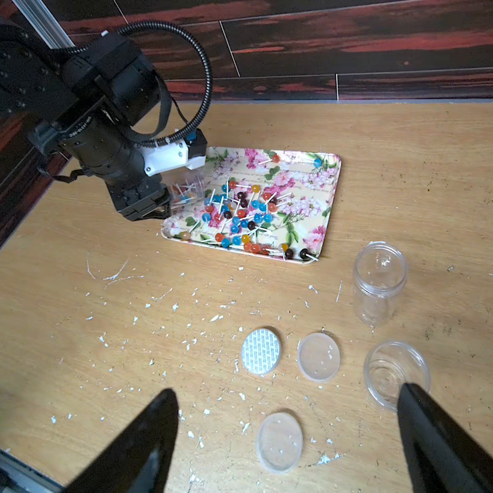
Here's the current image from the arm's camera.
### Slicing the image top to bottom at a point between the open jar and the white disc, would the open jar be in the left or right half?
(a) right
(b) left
(a)

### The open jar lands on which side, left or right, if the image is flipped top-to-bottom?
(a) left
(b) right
(b)

